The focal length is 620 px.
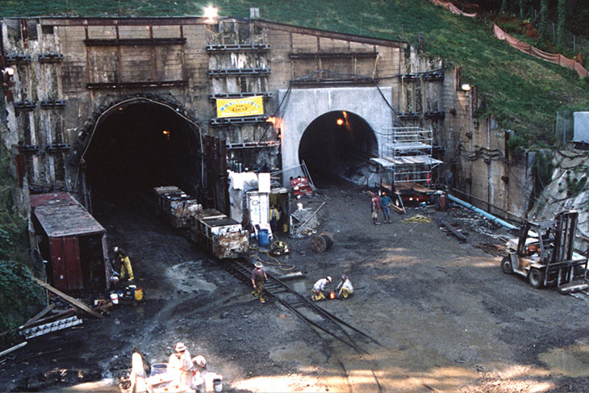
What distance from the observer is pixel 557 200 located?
98.5 feet

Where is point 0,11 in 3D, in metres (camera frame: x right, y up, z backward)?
(-19.56, 12.29, -41.38)

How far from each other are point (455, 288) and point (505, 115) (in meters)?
15.3

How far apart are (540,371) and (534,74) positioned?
29919 millimetres

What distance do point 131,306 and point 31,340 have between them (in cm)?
418

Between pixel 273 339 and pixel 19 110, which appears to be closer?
pixel 273 339

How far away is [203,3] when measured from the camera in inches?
1884

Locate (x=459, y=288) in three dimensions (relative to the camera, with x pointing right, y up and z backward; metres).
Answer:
(6.36, -3.55, -24.00)

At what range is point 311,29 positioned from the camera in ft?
127

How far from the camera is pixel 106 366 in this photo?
59.8 feet

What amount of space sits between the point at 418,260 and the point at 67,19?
22862mm

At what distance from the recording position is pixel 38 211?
93.8ft

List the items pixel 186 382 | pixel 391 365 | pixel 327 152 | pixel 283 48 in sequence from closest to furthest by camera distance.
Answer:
pixel 186 382, pixel 391 365, pixel 283 48, pixel 327 152

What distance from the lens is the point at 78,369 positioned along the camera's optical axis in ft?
59.0

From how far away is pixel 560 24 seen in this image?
47.1 meters

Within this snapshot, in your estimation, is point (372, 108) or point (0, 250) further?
point (372, 108)

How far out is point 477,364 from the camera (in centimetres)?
1800

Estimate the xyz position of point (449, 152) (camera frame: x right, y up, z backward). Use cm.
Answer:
(1010, 290, -4066)

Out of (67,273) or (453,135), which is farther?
(453,135)

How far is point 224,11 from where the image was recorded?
152 ft

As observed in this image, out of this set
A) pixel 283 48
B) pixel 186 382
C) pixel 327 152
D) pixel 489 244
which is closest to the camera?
pixel 186 382

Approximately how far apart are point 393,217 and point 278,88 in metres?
11.2

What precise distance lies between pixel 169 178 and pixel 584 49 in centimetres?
3251
